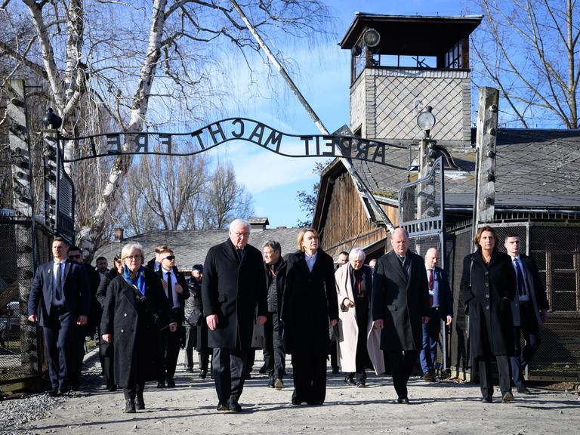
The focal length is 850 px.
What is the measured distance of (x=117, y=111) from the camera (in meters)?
16.3

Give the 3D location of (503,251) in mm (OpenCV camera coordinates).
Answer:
(3081, 485, 12234)

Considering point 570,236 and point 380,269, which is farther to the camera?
point 570,236

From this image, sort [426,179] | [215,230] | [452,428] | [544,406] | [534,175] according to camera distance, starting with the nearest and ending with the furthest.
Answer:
1. [452,428]
2. [544,406]
3. [426,179]
4. [534,175]
5. [215,230]

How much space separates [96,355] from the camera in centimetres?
1830

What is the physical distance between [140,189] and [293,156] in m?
46.5

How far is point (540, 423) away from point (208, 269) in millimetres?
3629

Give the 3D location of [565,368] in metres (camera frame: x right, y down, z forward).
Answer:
(3.80, 2.09, 11.70)

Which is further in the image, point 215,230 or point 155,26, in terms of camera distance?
point 215,230

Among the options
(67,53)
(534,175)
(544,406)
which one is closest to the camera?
(544,406)

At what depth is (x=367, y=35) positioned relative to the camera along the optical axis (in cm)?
2744

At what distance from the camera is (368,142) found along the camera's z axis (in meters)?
15.1

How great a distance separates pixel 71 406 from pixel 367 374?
5.76 m

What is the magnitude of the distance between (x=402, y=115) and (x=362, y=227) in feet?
14.0

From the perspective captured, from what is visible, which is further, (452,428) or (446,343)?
(446,343)

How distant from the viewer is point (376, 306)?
9.66 m

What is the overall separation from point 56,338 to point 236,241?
11.2ft

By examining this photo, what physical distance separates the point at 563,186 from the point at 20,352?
591 inches

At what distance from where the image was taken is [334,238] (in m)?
31.6

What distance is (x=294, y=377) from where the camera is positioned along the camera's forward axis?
921cm

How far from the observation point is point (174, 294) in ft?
41.4

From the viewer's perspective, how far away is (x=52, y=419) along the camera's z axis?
8.50 meters

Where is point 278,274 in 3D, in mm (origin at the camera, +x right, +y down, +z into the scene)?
(-145, 706, 10492)
